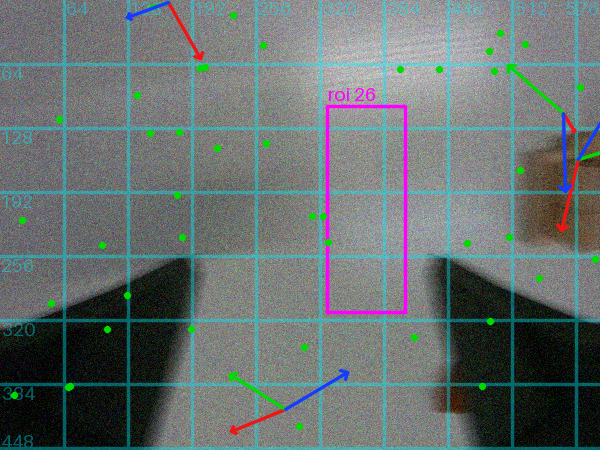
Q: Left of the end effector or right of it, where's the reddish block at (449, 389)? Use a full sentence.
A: With the gripper as reference, the reddish block at (449, 389) sits to the right.
